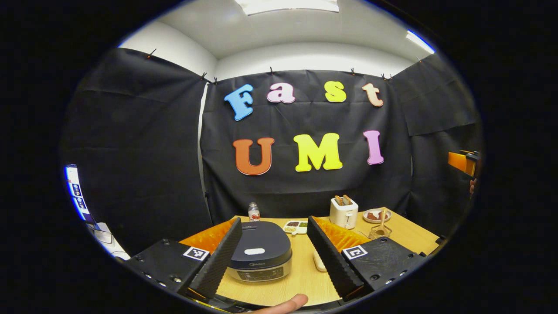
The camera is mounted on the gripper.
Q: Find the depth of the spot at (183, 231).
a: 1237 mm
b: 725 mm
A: b: 725 mm
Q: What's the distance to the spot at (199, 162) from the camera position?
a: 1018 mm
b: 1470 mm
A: a: 1018 mm
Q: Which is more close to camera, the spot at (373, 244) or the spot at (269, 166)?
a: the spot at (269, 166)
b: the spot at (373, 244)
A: b: the spot at (373, 244)
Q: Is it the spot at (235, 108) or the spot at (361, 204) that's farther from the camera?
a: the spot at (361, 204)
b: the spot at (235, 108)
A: b: the spot at (235, 108)
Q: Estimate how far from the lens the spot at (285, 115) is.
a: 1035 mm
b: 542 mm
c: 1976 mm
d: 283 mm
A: a: 1035 mm
